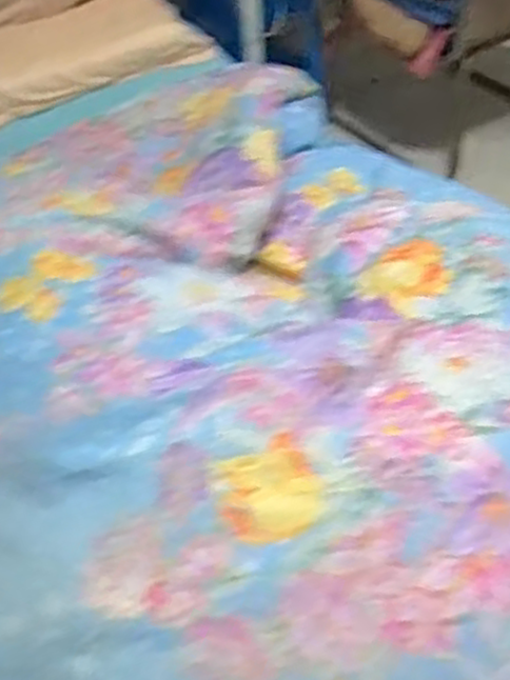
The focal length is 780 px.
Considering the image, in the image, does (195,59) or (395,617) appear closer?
(395,617)

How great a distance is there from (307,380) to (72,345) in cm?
25.7

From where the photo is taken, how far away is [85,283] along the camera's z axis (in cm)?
90.3

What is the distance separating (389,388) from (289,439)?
0.560ft

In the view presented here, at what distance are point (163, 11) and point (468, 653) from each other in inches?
59.67

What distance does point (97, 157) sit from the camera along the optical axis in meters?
1.508

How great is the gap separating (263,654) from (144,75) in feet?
4.463

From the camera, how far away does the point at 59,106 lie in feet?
5.380

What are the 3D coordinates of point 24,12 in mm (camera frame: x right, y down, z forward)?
(-515, -734, 1728)

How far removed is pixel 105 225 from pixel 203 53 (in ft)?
3.044

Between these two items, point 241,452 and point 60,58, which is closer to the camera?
point 241,452

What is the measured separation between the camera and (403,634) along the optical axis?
68.4 centimetres

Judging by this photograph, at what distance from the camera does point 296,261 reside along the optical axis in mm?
1226

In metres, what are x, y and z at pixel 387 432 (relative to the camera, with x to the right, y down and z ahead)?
(0.135, 0.095, 0.811)

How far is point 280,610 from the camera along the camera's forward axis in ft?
2.247

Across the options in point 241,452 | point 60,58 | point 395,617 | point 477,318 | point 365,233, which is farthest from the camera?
point 60,58

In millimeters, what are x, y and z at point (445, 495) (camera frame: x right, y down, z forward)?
(182, 149, 759)

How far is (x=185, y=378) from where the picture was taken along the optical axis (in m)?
0.827

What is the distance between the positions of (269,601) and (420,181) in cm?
89.3

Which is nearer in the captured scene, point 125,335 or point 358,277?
point 125,335

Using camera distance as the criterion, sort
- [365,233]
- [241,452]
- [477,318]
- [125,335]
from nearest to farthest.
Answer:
[241,452]
[125,335]
[477,318]
[365,233]

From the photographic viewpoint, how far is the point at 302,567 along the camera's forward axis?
2.301 feet

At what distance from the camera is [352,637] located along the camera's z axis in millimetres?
678
